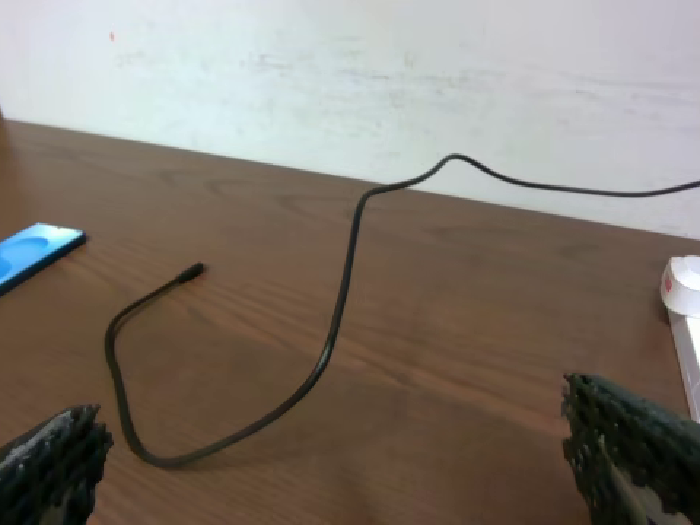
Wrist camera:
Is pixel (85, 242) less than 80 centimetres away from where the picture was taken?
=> Yes
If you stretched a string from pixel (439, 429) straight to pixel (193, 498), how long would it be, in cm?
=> 15.5 centimetres
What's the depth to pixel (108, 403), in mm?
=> 311 millimetres
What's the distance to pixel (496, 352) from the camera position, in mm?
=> 375 millimetres
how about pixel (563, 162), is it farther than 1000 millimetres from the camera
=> No
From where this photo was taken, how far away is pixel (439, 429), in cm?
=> 30.9 centimetres
